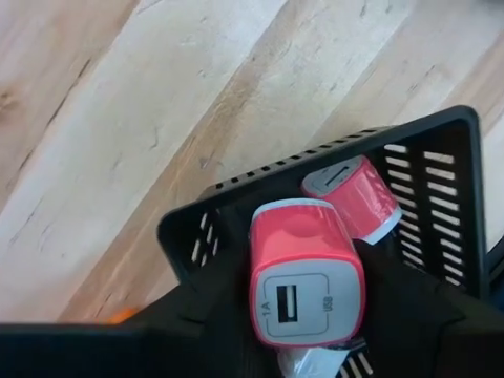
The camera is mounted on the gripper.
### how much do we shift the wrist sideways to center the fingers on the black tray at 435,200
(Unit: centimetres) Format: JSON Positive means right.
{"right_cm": 6.0}

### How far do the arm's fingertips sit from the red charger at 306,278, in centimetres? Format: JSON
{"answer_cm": 2.8}

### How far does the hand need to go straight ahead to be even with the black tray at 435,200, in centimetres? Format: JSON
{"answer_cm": 3.8}

